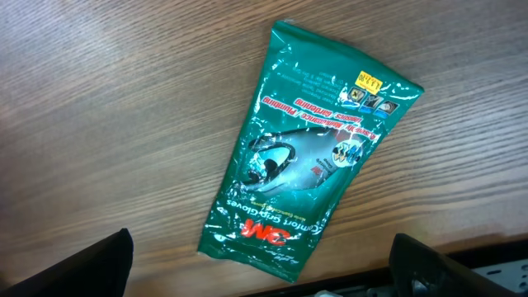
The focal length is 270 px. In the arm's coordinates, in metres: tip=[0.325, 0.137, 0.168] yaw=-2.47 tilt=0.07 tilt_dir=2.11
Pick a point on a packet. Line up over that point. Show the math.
Packet: at (332, 99)
Spot straight below the gripper: (264, 98)
Offset right in the image ≈ 0.060 m
Offset up in the image ≈ 0.001 m
Image right, in the arm's axes = (cos(yaw), sin(yaw)) = (cos(-2.47), sin(-2.47)) = (-0.783, -0.622)
Image up, in the arm's axes = (-sin(yaw), cos(yaw)) = (0.622, -0.783)
Move = offset right · image right + offset up · image up = 0.060 · (-0.783, -0.622) + 0.001 · (0.622, -0.783) = (-0.046, -0.038) m
Goal = tip + move = (0.325, 0.137) + (-0.046, -0.038) = (0.279, 0.099) m
Length of the move = √((-0.046)² + (-0.038)²) = 0.060 m
Already lined up (within 0.02 m)? 0.060 ≥ 0.02, so no
